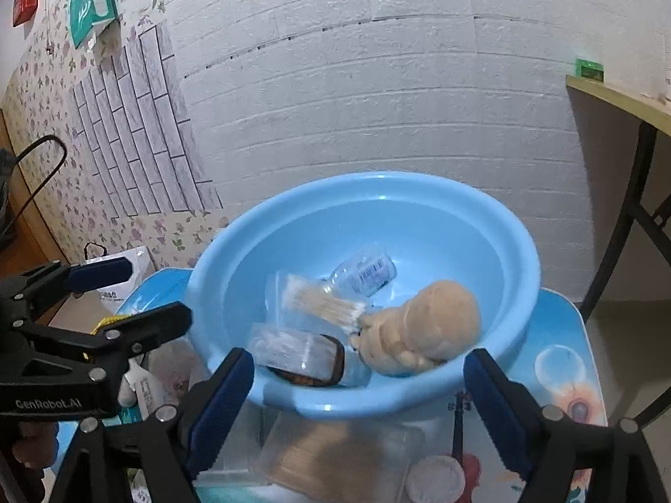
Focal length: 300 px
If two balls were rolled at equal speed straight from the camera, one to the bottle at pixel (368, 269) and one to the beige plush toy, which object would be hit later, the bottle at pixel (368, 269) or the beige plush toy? the bottle
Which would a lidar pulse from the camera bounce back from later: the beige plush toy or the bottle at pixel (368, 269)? the bottle
